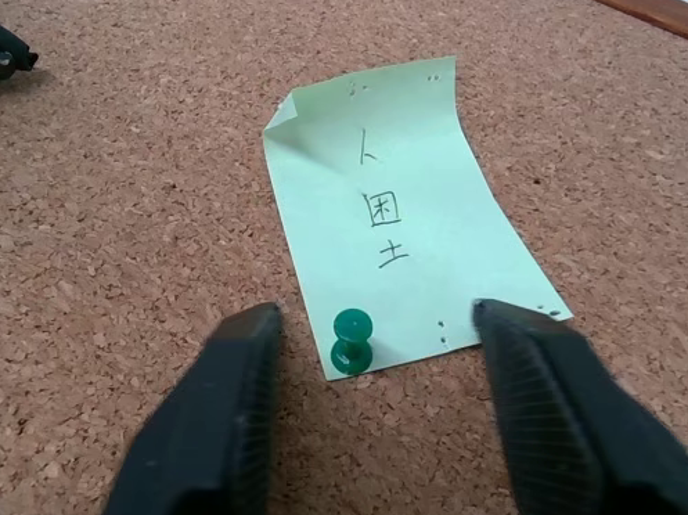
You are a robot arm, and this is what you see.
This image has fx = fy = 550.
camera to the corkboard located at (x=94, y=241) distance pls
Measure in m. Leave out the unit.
0.114
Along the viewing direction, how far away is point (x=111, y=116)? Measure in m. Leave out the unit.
0.137
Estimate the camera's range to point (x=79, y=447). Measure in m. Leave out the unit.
0.089
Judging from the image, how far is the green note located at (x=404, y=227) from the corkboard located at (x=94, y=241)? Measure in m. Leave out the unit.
0.068
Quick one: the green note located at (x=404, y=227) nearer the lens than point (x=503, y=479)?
no
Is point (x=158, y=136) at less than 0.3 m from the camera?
yes
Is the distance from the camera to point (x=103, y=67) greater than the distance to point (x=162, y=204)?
yes
